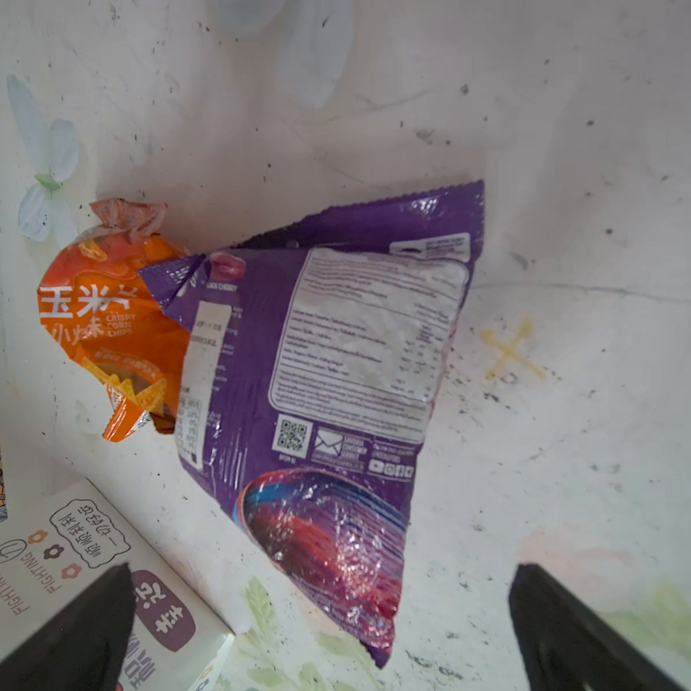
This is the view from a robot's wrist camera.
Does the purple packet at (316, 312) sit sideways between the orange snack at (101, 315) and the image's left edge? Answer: no
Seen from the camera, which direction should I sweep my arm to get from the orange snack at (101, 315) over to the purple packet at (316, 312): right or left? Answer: right
